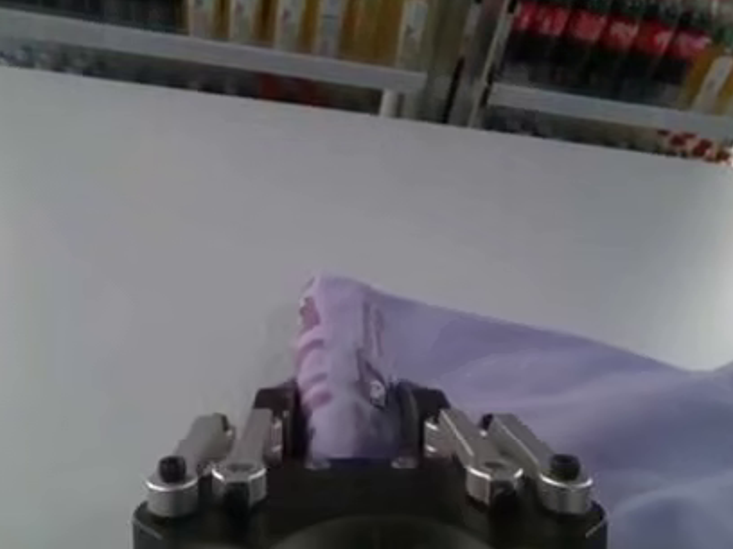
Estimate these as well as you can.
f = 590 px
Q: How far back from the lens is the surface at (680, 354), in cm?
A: 34.1
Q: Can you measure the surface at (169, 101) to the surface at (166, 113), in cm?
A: 3.3
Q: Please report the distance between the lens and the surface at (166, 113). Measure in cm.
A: 45.9
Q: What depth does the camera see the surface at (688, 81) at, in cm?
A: 121.0
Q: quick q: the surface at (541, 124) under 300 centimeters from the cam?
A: yes
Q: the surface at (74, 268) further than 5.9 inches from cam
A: yes
